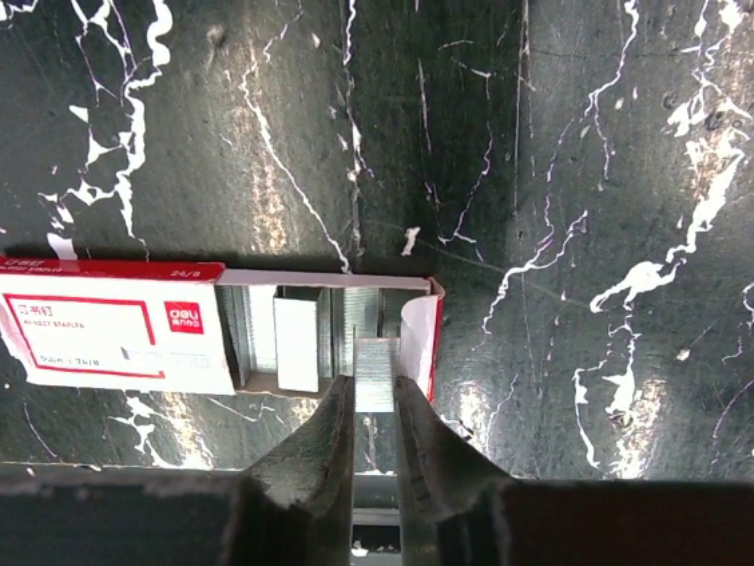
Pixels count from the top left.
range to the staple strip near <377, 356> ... 14.4cm.
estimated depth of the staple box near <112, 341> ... 15.1cm.
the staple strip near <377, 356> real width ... 1.2cm.
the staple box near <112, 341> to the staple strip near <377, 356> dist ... 7.7cm.
